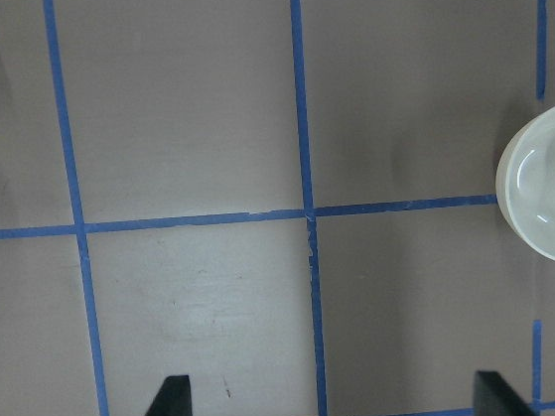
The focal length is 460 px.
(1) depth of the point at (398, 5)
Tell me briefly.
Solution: Looks like 450 mm.
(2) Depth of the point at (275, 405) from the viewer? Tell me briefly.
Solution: Approximately 505 mm.
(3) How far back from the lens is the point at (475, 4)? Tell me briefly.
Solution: It's roughly 448 mm from the lens.
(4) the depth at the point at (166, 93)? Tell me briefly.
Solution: Looks like 465 mm.
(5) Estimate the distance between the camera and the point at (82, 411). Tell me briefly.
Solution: Its depth is about 510 mm.
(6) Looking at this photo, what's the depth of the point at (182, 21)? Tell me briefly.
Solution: Its depth is about 456 mm.
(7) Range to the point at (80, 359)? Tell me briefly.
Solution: I'd say 502 mm.
